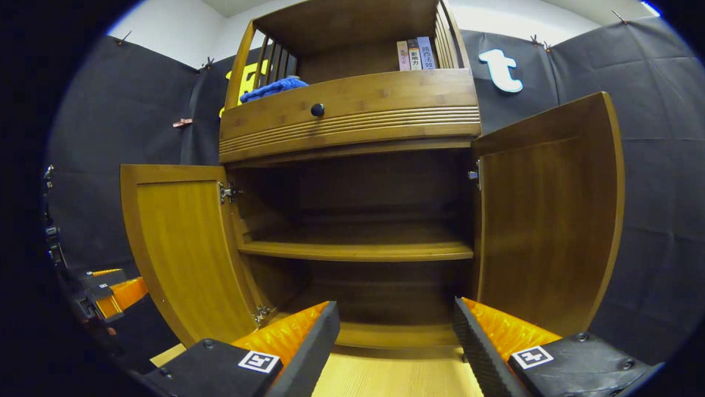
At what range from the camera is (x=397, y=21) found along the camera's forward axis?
57.1 centimetres

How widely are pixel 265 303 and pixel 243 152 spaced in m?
0.469

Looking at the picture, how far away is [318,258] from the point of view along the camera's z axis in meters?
0.473

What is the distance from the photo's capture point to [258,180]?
0.645 m

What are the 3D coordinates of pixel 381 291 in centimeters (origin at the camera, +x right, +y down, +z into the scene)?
(9.5, 38.1, 78.9)

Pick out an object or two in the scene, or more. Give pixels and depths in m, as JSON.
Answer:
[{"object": "bare shelf", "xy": [360, 249], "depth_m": 0.485}, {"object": "wooden shoe cabinet", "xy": [353, 110], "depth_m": 0.406}, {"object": "blue cloth", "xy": [272, 87], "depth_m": 0.482}, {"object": "dark knob", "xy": [317, 109], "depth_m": 0.403}]

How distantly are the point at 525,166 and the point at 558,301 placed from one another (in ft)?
0.534

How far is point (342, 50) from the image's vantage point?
2.506 ft

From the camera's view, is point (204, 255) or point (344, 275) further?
point (344, 275)

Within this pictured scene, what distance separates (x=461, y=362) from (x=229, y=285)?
2.064ft

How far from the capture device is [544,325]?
0.466 ft

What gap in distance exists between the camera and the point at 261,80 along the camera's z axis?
2.158 feet

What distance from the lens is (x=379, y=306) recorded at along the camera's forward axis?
692 mm

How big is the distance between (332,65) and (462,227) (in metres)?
0.796

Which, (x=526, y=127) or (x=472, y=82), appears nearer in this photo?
(x=526, y=127)

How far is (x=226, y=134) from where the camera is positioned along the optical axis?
0.480 meters

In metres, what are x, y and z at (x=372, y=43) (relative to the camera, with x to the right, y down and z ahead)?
(0.045, -0.677, 0.724)
